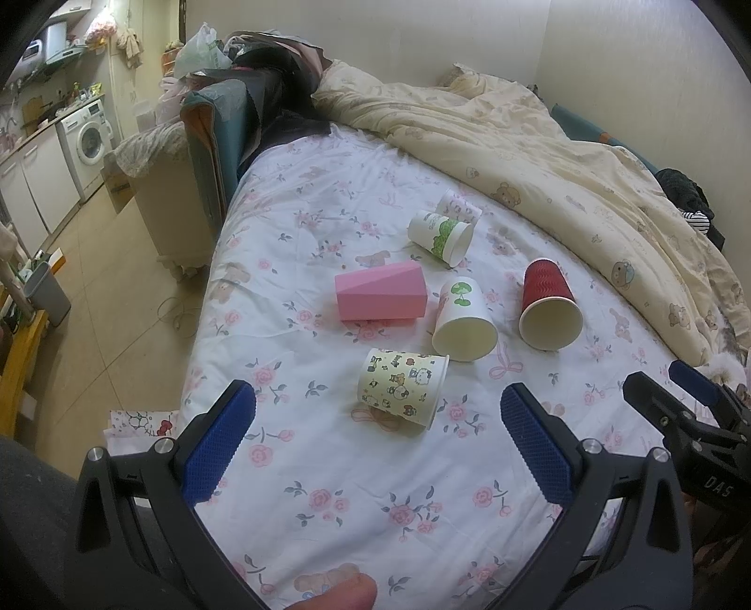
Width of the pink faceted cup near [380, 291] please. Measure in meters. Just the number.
0.060
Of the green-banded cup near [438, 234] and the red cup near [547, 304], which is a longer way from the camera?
green-banded cup
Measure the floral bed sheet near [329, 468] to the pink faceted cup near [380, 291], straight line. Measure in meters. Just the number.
0.181
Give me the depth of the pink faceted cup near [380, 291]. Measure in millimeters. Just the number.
301
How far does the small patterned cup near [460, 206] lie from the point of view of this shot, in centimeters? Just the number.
44.6
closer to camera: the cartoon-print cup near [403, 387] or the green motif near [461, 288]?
cartoon-print cup
